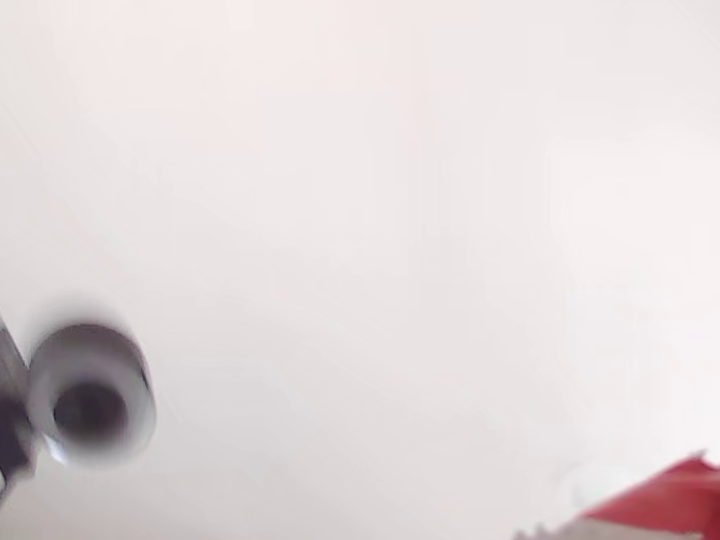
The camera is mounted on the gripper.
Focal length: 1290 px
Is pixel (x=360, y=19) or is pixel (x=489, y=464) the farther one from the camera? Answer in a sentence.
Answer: Pixel (x=489, y=464) is deeper.
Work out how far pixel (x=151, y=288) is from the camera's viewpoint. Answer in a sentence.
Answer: I'd say 989 mm.
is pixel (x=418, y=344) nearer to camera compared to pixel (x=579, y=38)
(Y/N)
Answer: N.
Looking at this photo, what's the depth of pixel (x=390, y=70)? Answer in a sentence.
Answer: Its depth is about 853 mm.
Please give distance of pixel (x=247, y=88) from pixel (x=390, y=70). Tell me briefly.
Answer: Somewhere around 107 mm.
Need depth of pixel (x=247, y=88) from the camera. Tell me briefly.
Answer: Approximately 888 mm.
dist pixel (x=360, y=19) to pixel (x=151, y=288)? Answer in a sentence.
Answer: It comes to 286 mm.
